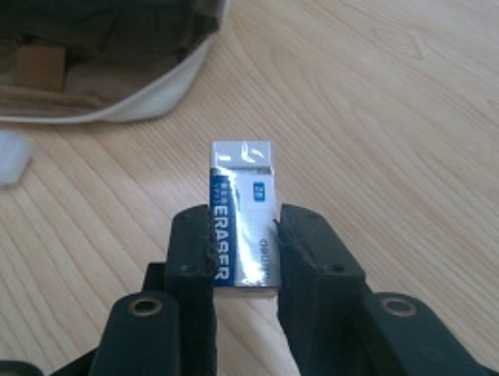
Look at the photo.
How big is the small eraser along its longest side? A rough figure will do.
3 centimeters
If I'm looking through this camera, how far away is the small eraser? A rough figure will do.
9 centimeters
